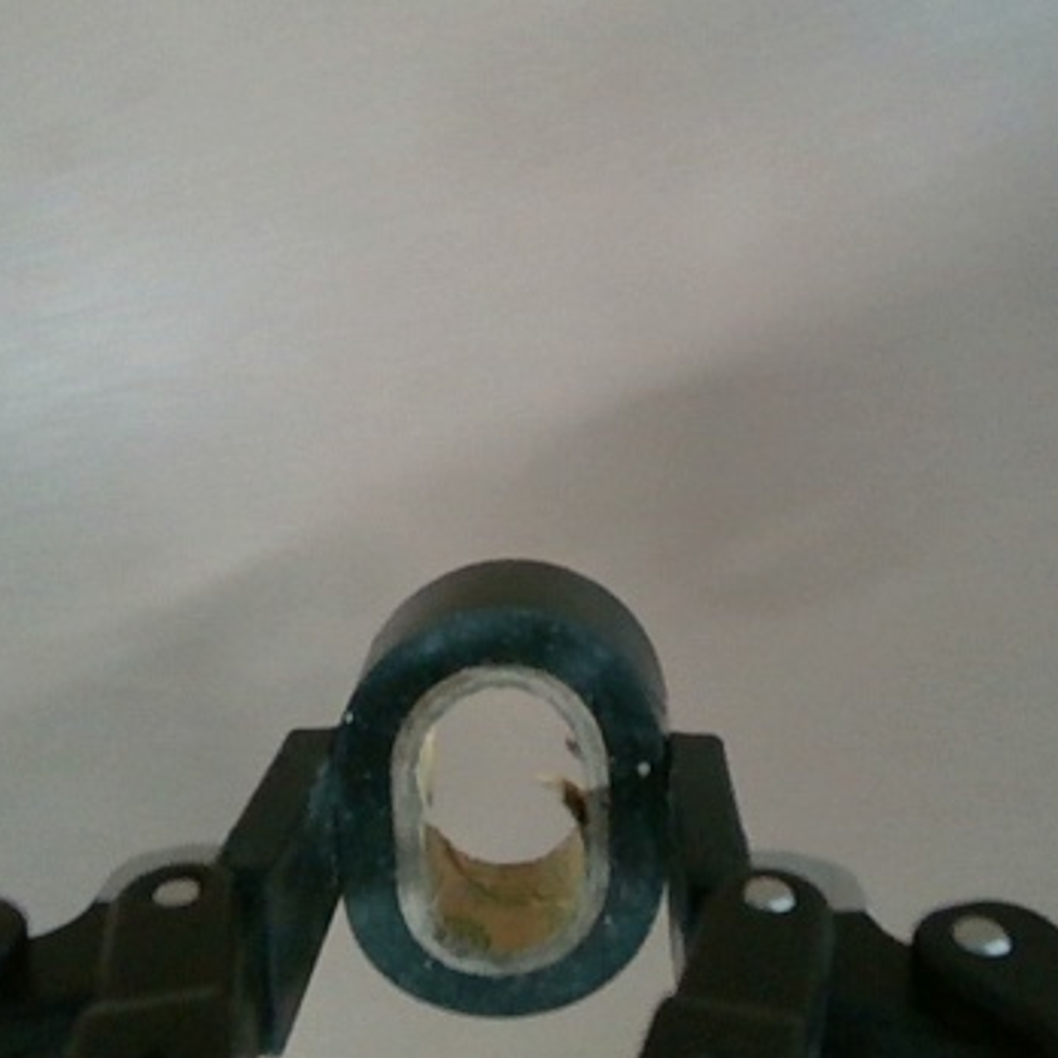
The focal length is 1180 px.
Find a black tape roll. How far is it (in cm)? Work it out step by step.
Pixel: (466, 934)
Edges: (498, 563), (498, 1013)
Size in pixels = 1013 - 563 = 450 px
Physical size: about 5.8 cm
Depth = focal length * physical size / size in pixels = 1180 * 5.8 / 450 = 15.2 cm
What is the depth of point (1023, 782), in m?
0.269
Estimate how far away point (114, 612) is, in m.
0.251
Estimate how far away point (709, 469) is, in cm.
25.2
